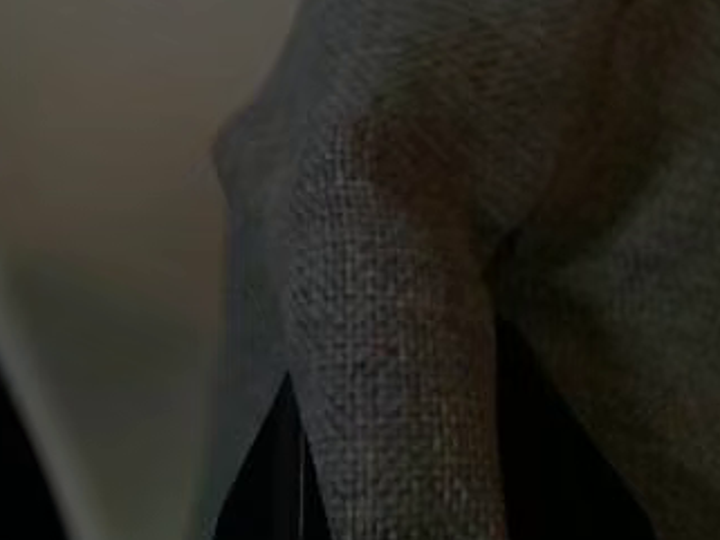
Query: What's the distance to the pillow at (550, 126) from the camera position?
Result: Around 0.098 m
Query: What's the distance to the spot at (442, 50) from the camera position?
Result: Around 0.094 m
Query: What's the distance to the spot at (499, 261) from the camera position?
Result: Around 0.103 m
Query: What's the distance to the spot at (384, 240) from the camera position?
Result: Around 0.075 m
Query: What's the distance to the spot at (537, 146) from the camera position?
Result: Around 0.098 m
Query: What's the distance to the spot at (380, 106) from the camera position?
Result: Around 0.086 m
